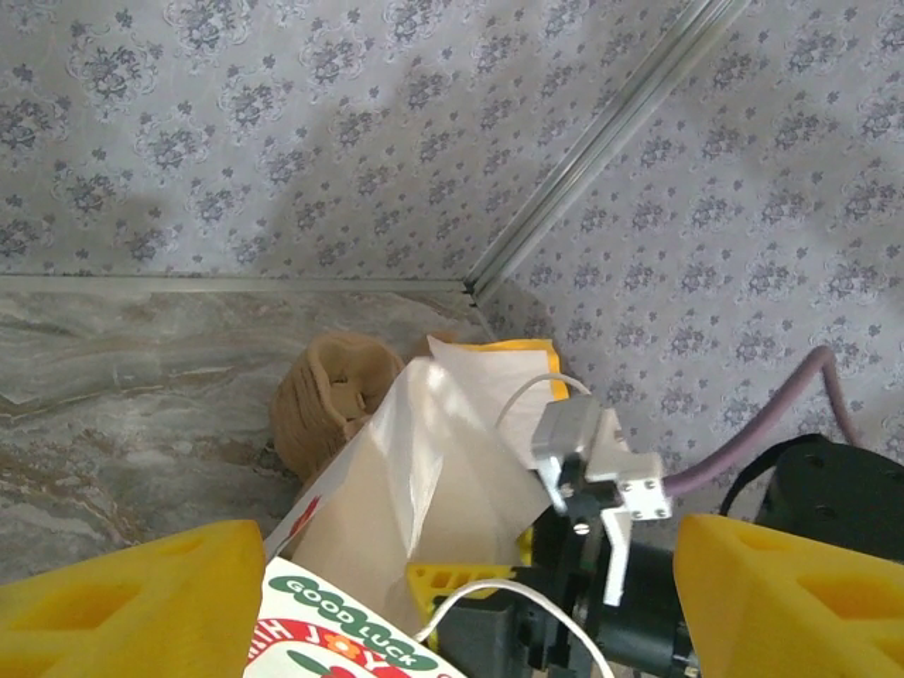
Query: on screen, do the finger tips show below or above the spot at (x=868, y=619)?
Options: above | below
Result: above
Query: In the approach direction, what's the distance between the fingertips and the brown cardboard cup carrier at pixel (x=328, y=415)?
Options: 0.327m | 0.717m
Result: 0.327m
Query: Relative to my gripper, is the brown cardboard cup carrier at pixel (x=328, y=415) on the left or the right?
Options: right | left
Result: left
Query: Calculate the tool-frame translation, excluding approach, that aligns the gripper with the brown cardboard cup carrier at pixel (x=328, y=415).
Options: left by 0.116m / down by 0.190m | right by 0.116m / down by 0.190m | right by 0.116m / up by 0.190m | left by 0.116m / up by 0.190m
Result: left by 0.116m / down by 0.190m
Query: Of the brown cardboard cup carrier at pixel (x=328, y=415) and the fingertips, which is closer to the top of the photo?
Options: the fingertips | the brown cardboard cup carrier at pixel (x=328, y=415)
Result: the brown cardboard cup carrier at pixel (x=328, y=415)
